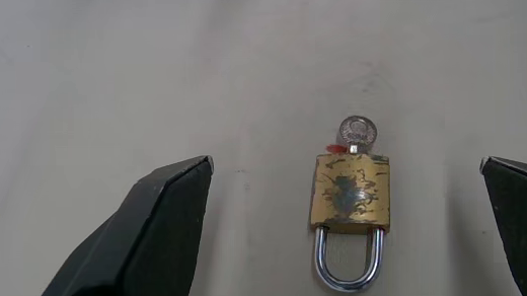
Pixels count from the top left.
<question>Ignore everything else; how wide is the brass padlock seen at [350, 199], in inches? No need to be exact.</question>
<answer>1 in</answer>
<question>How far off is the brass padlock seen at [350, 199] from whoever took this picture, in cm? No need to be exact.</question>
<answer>11 cm</answer>
